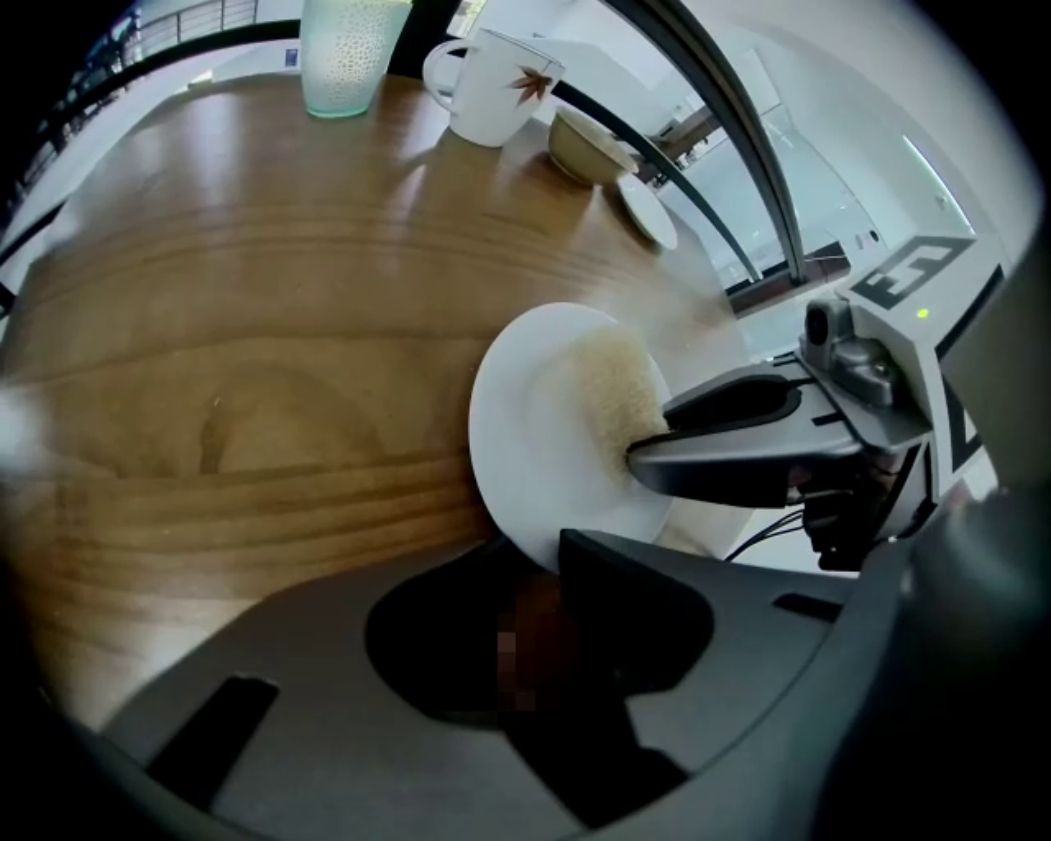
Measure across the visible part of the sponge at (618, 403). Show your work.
Physical size: about 4.1 cm
Edge pixels: (585, 413), (657, 393)
Apparent size = sqrt((657 - 585)^2 + (413 - 393)^2) = 75 px
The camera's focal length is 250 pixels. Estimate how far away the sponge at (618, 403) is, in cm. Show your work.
Distance = focal length * physical size / apparent size = 250 * 4.1 / 75 = 13.7 cm
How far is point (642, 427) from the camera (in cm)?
12.4
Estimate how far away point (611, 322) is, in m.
0.152
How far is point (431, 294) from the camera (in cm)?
10.8
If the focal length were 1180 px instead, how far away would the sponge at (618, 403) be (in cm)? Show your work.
Distance = focal length * physical size / apparent size = 1180 * 4.1 / 75 = 64.5 cm
